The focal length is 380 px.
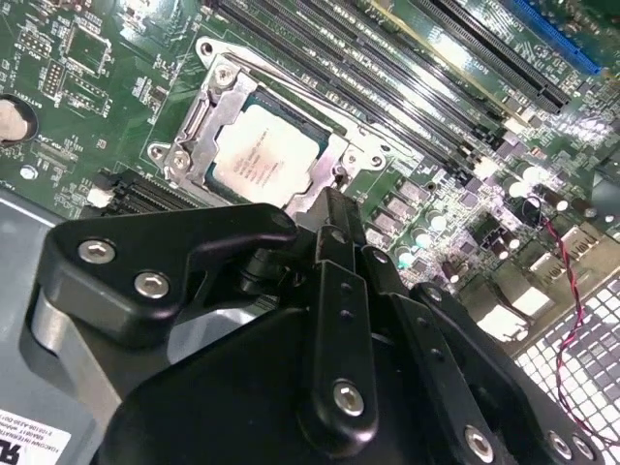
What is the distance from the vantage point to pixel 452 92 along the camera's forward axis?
0.583 ft

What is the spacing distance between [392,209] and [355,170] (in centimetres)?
2.9

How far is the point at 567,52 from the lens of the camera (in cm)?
16.6

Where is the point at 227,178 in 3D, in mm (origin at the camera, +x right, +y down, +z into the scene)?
(-41, -26, 192)

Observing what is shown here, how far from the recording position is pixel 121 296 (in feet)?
0.213

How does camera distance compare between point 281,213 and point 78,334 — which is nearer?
point 78,334

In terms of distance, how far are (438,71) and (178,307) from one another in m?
0.159

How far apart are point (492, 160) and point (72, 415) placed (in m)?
0.204

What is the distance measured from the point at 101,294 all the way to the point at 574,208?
0.733 ft

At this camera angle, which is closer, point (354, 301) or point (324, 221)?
point (354, 301)

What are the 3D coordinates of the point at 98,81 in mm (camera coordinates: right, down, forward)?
(-99, -70, 179)

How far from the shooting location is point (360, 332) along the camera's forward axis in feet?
0.262

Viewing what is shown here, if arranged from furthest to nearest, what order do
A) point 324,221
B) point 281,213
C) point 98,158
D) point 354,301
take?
point 98,158
point 324,221
point 281,213
point 354,301

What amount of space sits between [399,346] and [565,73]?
0.163 meters

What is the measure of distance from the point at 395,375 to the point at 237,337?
36 millimetres

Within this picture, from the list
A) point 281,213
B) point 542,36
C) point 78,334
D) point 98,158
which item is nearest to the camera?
point 78,334

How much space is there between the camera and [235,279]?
0.108 metres

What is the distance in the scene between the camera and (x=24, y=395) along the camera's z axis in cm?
13.9

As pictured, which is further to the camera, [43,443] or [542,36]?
[542,36]

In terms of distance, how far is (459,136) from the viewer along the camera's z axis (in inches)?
7.29

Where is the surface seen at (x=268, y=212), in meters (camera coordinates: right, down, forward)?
(-0.012, -0.005, 0.112)

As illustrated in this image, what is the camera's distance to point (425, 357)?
0.081 metres

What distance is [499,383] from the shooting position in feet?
0.307
